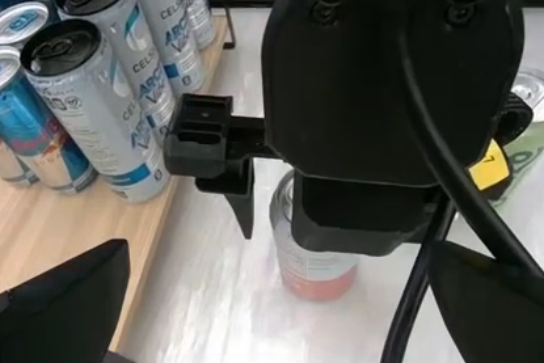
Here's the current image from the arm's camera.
In this photo, is the gripper on the right or the left side of the green can at <536, 87>?
=> left
If the gripper has to avoid the green can at <536, 87>, which way should it move vertically in the image, up or down?
=> down
